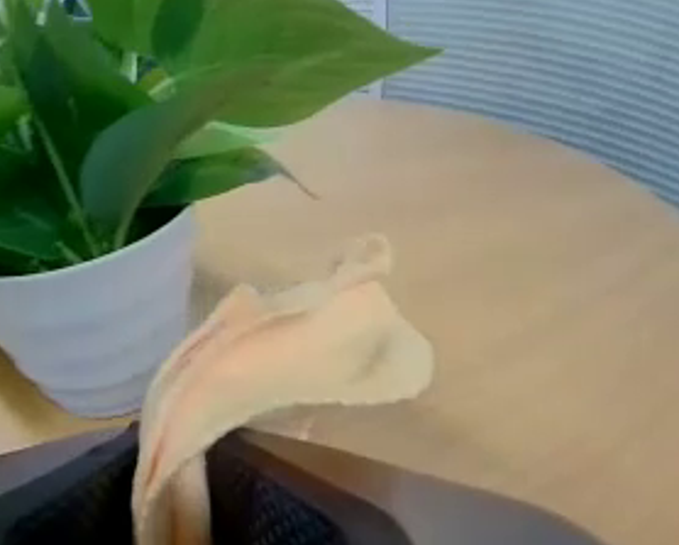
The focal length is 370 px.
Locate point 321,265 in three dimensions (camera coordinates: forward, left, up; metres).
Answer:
(0.281, 0.013, 0.005)

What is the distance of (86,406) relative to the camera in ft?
0.460

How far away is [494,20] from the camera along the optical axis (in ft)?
2.488

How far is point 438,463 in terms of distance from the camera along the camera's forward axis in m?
0.167

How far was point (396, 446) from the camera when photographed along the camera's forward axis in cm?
17.3

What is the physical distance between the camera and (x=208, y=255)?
0.893ft

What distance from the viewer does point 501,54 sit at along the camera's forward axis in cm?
79.1

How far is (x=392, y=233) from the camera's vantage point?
331 millimetres

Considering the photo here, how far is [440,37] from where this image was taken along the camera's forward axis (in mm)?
822

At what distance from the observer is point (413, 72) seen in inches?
35.02
